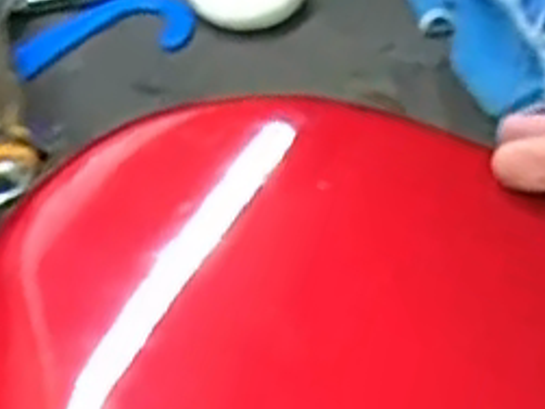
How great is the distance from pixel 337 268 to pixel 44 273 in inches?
3.32

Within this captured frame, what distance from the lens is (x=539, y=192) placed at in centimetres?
37.4

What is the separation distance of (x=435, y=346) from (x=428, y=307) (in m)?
0.012

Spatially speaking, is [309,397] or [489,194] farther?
[489,194]

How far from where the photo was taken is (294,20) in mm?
599

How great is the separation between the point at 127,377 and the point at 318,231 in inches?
2.80

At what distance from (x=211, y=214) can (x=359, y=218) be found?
44mm

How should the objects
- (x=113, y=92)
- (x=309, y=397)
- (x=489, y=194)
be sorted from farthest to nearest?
(x=113, y=92)
(x=489, y=194)
(x=309, y=397)

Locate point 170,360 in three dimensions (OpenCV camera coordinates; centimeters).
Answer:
(-2.8, 4.2, 34.9)

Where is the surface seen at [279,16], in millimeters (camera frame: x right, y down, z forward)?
(3, -89, 597)

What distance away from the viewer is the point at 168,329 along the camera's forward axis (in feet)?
1.168

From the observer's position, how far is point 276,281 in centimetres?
36.4

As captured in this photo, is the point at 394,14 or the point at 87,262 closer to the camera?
the point at 87,262

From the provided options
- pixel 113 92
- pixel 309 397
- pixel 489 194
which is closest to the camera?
pixel 309 397

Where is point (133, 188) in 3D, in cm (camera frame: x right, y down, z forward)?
(-4.2, -0.5, 38.1)

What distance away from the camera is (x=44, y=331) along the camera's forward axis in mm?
356

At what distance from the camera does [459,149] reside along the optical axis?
392 mm

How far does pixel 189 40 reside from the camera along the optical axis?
23.25 inches

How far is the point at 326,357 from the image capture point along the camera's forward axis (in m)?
0.352

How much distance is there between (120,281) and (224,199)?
0.041 meters

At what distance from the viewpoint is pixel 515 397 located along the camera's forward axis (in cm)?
34.9

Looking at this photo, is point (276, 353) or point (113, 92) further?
point (113, 92)
